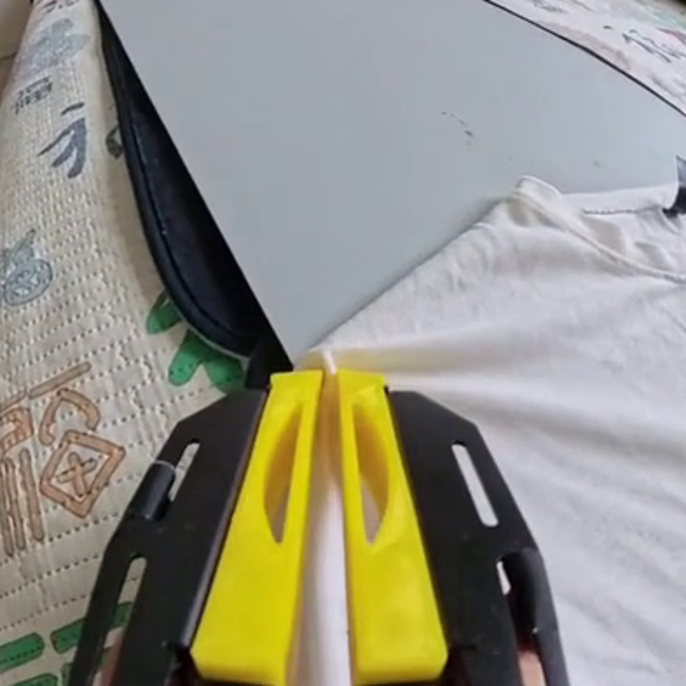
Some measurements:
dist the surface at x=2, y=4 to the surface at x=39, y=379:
104.7 centimeters.
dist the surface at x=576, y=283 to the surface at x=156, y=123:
27.1 centimeters.
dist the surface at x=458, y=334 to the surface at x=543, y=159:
16.5 centimeters.
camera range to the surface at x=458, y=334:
18.1 centimeters.
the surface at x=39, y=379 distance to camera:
19.8 centimeters.
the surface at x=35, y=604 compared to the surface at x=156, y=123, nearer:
The surface at x=35, y=604.
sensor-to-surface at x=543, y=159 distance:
27.6 centimeters.
